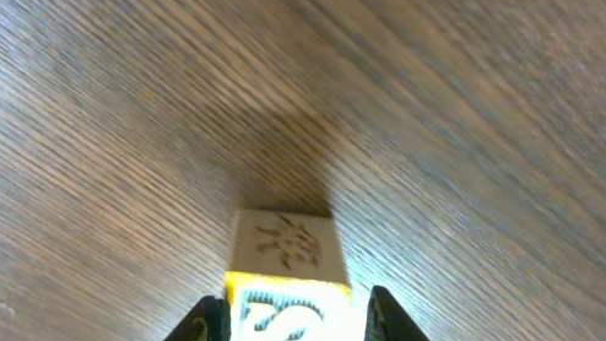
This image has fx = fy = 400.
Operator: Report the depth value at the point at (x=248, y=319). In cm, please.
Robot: 9.8 centimeters
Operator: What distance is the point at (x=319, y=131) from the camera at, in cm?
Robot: 11.0 centimeters
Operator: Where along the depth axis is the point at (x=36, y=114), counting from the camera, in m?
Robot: 0.102 meters
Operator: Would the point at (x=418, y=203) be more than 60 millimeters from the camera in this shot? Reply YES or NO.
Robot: YES
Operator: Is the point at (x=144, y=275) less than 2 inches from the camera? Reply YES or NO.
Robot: NO
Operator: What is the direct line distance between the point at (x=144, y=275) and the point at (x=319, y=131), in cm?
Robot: 7.3 centimeters
